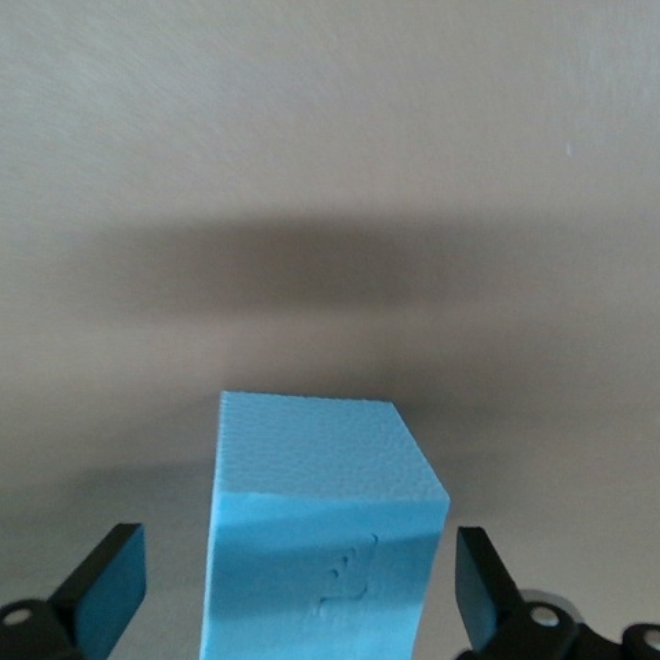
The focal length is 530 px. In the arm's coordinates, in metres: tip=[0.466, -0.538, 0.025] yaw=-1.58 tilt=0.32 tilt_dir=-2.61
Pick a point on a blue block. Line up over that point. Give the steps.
Blue block: at (323, 530)
Going straight down, the gripper lands at: (302, 537)
Gap right in the picture ≈ 0.003 m
Gap up in the picture ≈ 0.027 m
Picture right, in the arm's axes = (cos(yaw), sin(yaw)) = (cos(-1.58), sin(-1.58)) = (-0.009, -1.000)
Picture up, in the arm's axes = (-sin(yaw), cos(yaw)) = (1.000, -0.009)
Move = gap right × picture right + gap up × picture up = 0.003 × (-0.009, -1.000) + 0.027 × (1.000, -0.009) = (0.027, -0.003) m
Goal = tip + move = (0.466, -0.538) + (0.027, -0.003) = (0.493, -0.541) m
Distance to move = √(0.027² + (-0.003)²) = 0.027 m
Lined up to begin with (within 0.02 m)? 0.027 ≥ 0.02, so no
